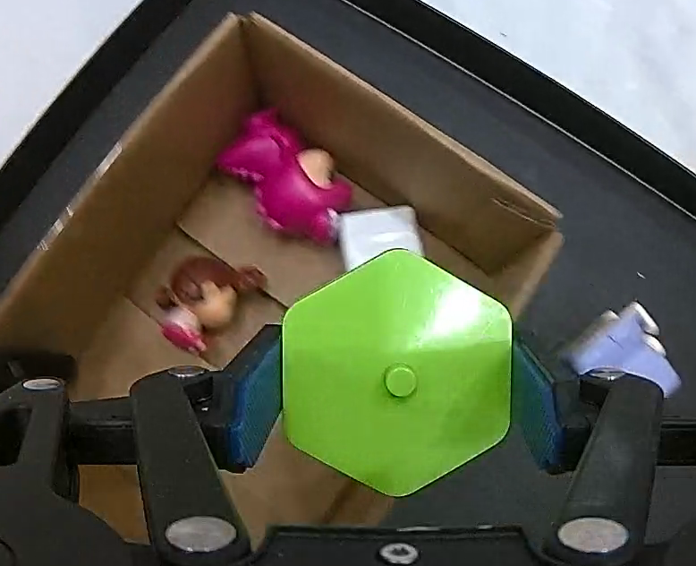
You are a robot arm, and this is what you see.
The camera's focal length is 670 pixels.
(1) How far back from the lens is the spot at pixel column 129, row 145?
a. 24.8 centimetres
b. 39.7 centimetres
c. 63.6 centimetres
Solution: a. 24.8 centimetres
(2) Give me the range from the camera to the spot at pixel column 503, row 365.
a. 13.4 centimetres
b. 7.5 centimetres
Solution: a. 13.4 centimetres
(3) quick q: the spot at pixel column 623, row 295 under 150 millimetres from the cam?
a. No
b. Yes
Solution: a. No
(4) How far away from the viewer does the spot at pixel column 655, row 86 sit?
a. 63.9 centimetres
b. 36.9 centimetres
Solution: b. 36.9 centimetres
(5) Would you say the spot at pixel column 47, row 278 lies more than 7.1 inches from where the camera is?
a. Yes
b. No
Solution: a. Yes
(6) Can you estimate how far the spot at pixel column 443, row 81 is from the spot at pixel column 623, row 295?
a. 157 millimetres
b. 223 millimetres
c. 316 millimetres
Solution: a. 157 millimetres
